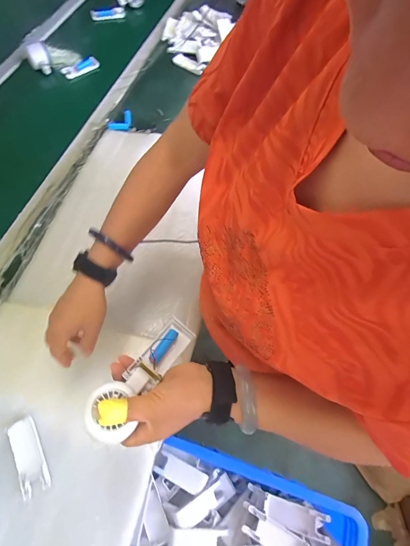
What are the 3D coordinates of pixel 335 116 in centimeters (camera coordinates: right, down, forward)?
(8.4, -10.3, 20.1)

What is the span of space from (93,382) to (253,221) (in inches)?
14.18

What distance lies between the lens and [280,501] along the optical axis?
1.704 feet

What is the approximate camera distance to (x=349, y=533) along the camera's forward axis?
50.2cm

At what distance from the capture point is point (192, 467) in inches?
20.99

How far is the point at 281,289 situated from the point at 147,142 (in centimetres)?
59.7

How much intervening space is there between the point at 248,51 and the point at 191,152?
0.454 ft

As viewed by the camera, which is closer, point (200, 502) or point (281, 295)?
point (281, 295)

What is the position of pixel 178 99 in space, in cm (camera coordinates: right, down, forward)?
(-8.1, -48.9, 81.4)

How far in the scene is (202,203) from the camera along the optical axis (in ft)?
1.052

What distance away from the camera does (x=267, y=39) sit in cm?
22.7

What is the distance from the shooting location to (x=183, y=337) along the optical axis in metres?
0.387

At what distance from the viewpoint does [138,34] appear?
1.101m

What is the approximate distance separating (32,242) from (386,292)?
0.612 metres

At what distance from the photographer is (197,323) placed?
539 millimetres

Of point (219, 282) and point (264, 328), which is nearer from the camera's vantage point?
point (264, 328)

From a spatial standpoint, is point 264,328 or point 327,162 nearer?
point 327,162

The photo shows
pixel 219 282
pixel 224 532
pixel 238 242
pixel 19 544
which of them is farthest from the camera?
pixel 224 532

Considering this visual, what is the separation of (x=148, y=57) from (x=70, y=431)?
1006mm

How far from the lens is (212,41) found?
90.8 cm

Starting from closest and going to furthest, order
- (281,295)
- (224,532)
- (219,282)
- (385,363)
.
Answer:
(385,363)
(281,295)
(219,282)
(224,532)

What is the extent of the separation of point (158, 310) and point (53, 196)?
36.0 centimetres

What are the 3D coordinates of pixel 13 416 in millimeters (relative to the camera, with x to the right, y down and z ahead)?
(-301, 225, 417)
